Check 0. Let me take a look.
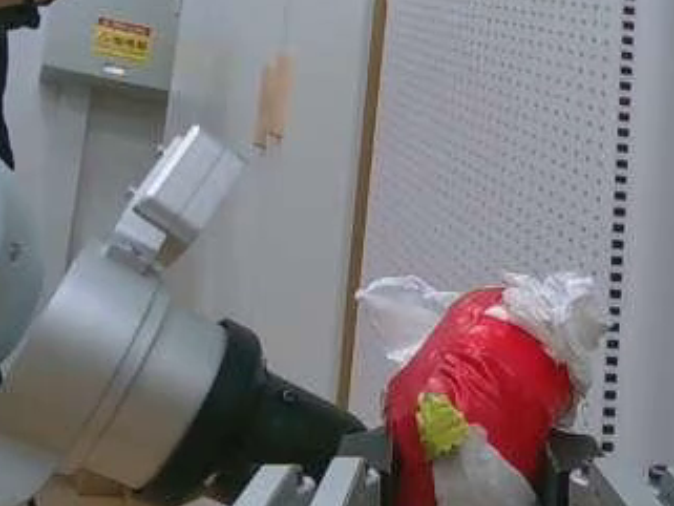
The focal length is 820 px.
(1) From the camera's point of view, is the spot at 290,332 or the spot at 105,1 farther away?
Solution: the spot at 105,1
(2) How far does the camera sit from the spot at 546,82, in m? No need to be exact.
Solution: 0.8 metres
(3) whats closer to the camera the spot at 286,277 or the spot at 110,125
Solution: the spot at 286,277
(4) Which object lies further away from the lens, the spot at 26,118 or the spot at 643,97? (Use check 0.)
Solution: the spot at 26,118
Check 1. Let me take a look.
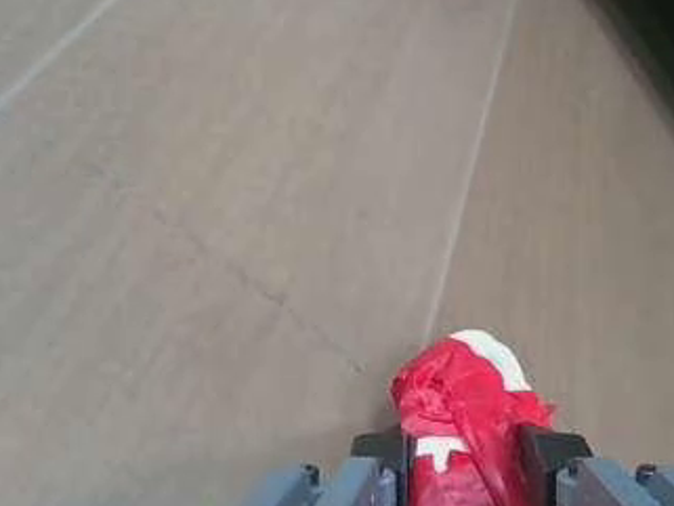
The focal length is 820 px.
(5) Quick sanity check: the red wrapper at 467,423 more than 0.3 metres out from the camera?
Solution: no
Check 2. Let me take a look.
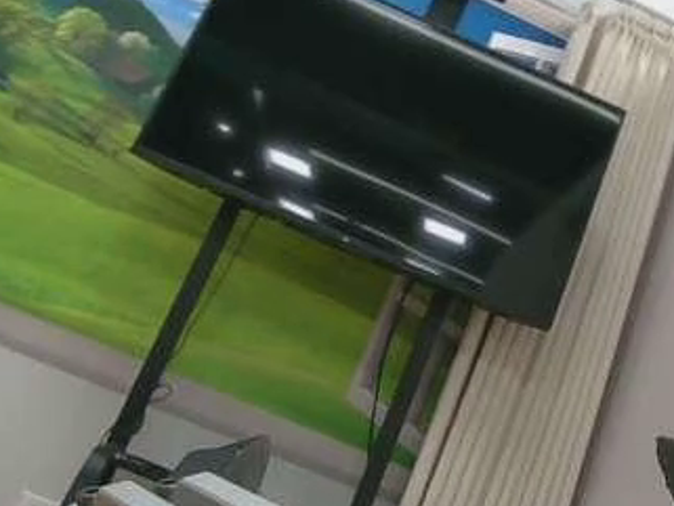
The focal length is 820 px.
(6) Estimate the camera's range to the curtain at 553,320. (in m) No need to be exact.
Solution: 1.8 metres
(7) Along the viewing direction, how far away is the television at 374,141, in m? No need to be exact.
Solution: 1.8 metres
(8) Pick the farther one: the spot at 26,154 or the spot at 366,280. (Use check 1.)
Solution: the spot at 366,280
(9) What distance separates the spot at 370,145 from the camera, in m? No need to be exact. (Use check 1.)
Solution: 0.3 metres
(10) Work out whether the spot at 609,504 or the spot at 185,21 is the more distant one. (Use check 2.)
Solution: the spot at 185,21
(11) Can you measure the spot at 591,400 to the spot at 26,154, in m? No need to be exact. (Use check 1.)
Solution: 0.2 metres
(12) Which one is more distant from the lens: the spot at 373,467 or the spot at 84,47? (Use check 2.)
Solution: the spot at 84,47
